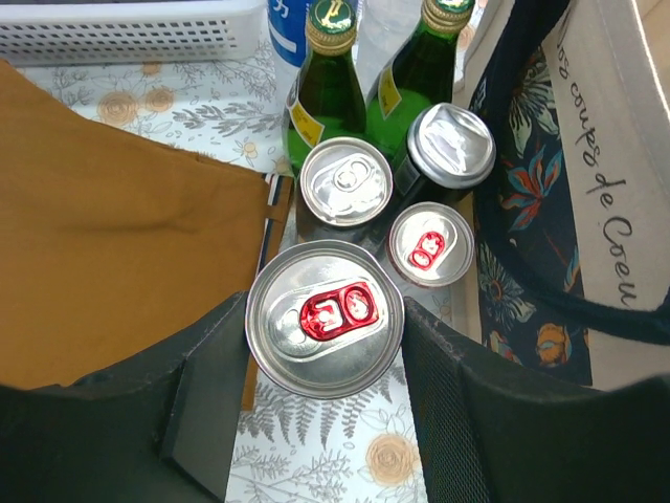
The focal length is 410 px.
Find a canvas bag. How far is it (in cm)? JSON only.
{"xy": [545, 252], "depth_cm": 24.1}
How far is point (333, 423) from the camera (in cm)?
34.2
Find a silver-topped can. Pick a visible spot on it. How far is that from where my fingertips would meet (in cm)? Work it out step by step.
Where the fingertips would meet: at (323, 305), depth ≈ 14.9 cm
Silver-topped can: at (325, 322), depth ≈ 12.9 cm
Forward = object depth - fingertip depth = 12.9 - 14.9 = -2.0 cm
Right of the fingertips ≈ 0.1 cm
Down from the fingertips ≈ 0.3 cm
Distance = √(forward² + right² + down²) = √((-2.0)² + 0.1² + 0.3²) = 2.0 cm
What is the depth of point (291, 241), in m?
0.370
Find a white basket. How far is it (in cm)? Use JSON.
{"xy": [89, 34], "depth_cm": 34.0}
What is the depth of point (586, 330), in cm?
20.4
